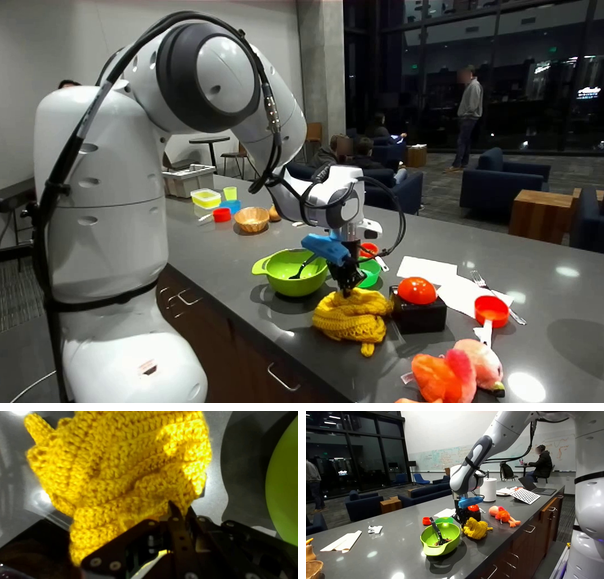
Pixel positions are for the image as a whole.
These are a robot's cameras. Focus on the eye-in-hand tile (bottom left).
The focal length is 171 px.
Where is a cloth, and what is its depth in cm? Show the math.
Position in the image: (121, 464)
Edges: (47, 493), (205, 423)
Size in the image = √((205 − 47)² + (493 − 423)²) = 173 px
Real size ≈ 16.3 cm
Distance from the camera = focal length × real size ÷ size in the image = 171 × 16.3 ÷ 173 = 16.1 cm
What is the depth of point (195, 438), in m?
0.148
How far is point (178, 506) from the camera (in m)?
0.149
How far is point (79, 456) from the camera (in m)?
0.150
